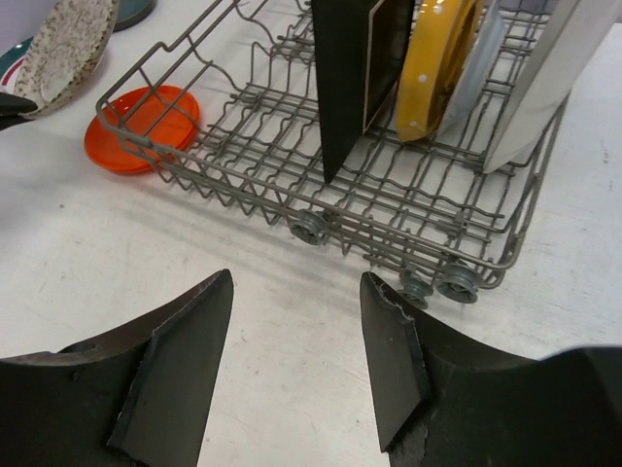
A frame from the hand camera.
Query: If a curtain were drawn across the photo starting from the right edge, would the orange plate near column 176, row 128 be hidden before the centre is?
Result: no
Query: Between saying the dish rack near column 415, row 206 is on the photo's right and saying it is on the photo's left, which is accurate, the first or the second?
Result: the first
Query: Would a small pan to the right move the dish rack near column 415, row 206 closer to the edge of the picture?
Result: no
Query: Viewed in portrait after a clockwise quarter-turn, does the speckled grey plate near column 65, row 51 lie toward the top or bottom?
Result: top
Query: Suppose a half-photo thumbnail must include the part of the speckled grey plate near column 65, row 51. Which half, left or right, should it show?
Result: left
